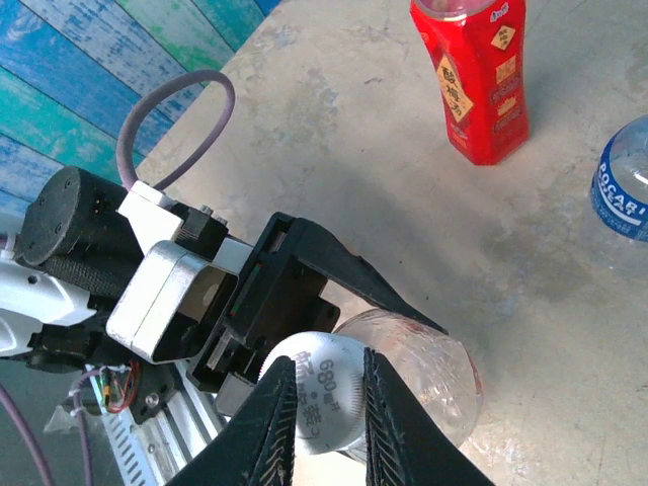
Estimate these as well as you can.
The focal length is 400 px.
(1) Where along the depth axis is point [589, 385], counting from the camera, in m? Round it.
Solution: I'd say 0.28 m.
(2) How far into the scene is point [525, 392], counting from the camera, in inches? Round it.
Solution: The depth is 12 in.
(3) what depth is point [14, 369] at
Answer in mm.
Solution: 587 mm, roughly.
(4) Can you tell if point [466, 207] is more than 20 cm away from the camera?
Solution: yep
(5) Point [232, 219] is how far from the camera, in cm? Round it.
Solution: Around 50 cm.
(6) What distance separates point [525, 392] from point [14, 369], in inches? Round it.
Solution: Around 27 in.
